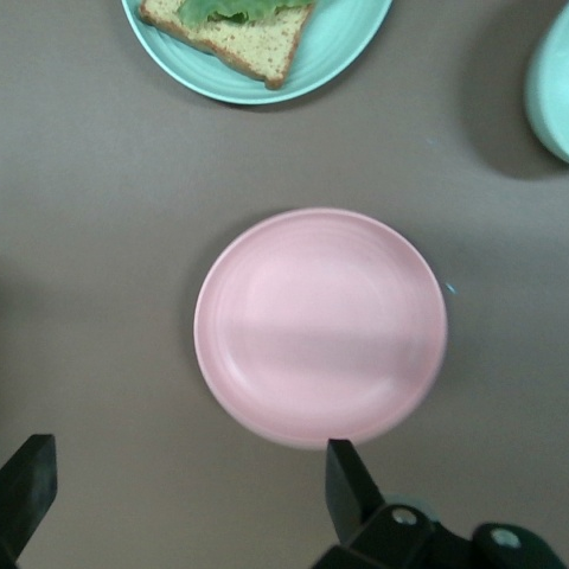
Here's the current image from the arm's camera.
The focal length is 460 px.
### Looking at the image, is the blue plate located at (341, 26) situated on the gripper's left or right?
right

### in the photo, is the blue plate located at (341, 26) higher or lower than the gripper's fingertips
higher

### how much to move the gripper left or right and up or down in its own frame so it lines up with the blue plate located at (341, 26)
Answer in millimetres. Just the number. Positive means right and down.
99, -239

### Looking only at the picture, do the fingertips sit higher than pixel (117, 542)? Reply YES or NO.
YES

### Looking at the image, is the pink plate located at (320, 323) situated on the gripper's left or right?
right

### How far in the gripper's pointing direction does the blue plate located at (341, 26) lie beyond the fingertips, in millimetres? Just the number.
191

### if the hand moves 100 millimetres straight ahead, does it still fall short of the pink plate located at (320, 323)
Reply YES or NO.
YES

